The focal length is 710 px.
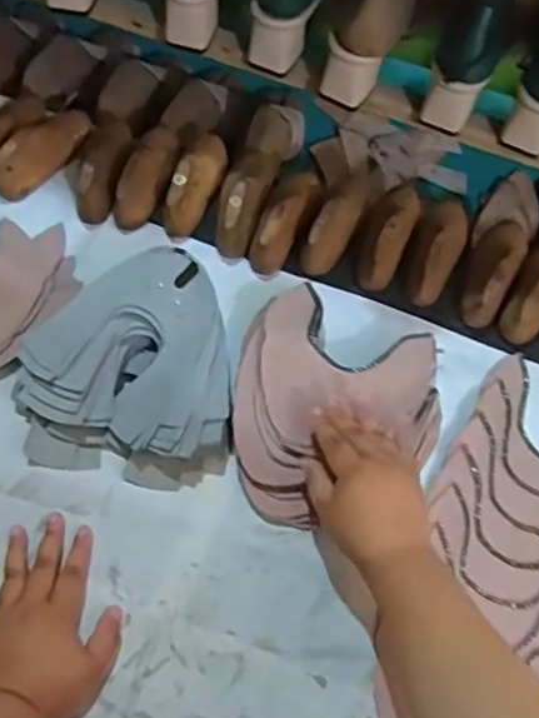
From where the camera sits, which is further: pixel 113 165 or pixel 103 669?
pixel 113 165

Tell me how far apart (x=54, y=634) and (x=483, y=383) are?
0.464 meters

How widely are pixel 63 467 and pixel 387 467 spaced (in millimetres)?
305

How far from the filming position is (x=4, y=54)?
96.2 cm

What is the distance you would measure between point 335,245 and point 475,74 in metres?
0.212

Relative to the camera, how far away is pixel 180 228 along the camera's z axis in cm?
78.0

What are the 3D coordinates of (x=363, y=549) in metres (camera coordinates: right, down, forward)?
(0.075, 0.152, 0.568)

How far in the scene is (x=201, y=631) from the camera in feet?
2.032

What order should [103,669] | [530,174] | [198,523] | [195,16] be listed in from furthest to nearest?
[530,174] > [195,16] > [198,523] > [103,669]

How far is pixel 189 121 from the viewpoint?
0.898 meters

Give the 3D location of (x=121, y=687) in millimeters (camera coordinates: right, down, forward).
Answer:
(-124, 275, 598)

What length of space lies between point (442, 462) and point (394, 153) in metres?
0.512

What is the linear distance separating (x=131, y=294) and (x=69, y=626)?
300 mm

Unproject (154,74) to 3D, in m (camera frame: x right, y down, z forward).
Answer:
(-0.158, -0.389, 0.983)

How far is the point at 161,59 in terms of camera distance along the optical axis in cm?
107.0

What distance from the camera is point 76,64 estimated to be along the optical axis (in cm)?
96.2

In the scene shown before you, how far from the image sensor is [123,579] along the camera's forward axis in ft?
2.077

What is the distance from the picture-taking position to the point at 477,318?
0.737 metres

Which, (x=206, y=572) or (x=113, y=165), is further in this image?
(x=113, y=165)

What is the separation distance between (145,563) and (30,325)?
0.268 metres

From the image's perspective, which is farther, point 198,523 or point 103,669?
point 198,523

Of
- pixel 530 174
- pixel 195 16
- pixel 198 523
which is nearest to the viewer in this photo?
pixel 198 523

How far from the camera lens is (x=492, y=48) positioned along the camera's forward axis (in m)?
0.643
